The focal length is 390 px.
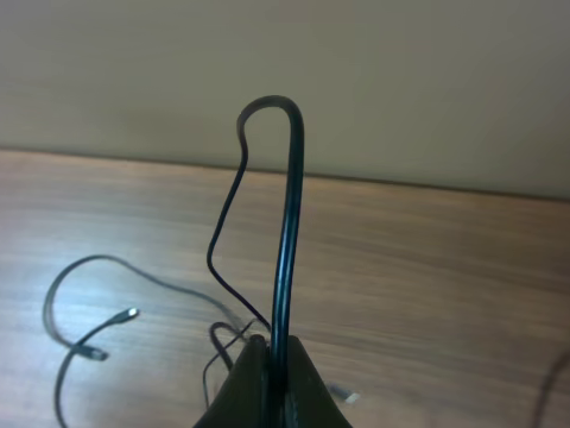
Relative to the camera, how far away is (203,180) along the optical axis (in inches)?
23.25

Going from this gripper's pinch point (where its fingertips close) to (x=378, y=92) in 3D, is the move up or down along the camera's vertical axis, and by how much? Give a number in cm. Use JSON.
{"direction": "up", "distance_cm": 16.8}

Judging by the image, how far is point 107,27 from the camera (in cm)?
39.2

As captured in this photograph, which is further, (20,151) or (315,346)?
(20,151)

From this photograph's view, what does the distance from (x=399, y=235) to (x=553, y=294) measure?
20.0 centimetres

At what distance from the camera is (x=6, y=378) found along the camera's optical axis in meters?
0.48

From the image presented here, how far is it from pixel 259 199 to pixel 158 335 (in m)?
0.23

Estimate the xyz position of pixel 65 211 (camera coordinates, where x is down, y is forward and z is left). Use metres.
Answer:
(-0.005, 0.582, 0.338)

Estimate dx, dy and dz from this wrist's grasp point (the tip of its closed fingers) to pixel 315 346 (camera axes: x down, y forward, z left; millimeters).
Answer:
(130, 385, -40)

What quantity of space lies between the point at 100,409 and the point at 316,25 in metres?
0.50

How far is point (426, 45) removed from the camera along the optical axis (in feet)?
1.18

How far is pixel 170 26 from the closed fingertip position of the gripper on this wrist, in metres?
0.38

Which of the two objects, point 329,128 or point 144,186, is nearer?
point 329,128

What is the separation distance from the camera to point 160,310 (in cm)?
50.8

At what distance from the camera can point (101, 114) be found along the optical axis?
20.89 inches

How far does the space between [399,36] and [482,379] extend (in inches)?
15.42

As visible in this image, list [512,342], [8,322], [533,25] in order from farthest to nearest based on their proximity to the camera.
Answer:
[8,322]
[512,342]
[533,25]

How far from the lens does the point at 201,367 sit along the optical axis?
476mm

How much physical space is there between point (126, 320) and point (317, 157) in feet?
1.12

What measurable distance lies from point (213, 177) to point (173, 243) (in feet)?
0.38

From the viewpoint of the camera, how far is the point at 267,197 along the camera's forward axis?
0.57 m

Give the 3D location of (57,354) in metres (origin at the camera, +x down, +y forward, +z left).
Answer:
(0.184, 0.491, 0.297)

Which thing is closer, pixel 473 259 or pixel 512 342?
pixel 512 342

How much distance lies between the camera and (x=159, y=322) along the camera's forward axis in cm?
50.2

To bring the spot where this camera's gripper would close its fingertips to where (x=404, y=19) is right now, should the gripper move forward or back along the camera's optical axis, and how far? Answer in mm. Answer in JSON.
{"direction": "forward", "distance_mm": 244}

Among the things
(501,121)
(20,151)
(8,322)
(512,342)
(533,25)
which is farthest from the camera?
(20,151)

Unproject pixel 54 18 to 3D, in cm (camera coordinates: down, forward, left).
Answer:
(-20.3, 39.0, 24.0)
